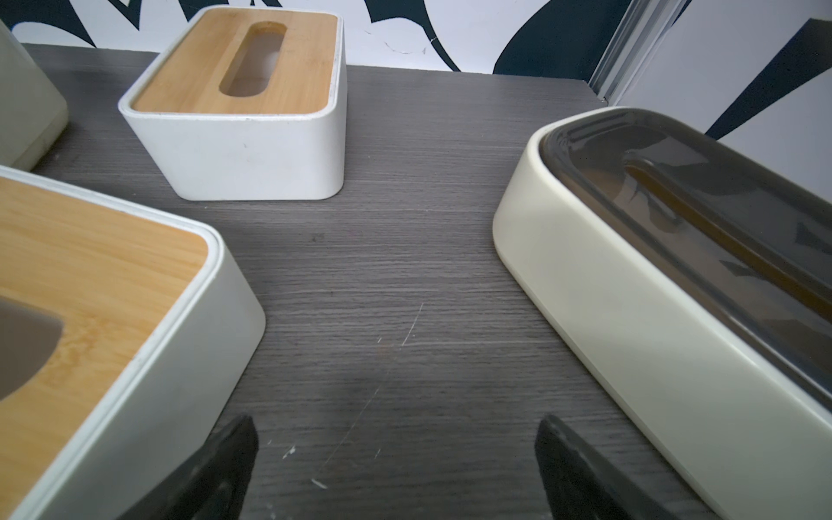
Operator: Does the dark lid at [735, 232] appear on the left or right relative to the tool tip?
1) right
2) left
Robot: 1) right
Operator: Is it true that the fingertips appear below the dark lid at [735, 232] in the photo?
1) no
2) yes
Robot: 2) yes
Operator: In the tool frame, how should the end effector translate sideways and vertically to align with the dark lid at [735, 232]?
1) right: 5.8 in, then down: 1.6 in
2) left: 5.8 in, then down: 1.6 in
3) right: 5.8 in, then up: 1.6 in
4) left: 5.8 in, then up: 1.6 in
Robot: 3) right: 5.8 in, then up: 1.6 in
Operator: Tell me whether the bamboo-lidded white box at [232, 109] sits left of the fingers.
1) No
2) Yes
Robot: 2) Yes
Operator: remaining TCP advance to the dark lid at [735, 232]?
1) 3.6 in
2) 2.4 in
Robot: 2) 2.4 in
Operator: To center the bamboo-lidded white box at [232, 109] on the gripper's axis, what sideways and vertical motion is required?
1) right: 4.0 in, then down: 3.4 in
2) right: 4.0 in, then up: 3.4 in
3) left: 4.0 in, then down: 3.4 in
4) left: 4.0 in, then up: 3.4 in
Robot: 4) left: 4.0 in, then up: 3.4 in
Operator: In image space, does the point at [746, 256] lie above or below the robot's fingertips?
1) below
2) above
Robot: 2) above
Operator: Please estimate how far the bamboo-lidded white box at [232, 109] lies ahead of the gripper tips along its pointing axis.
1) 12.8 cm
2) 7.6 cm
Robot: 1) 12.8 cm
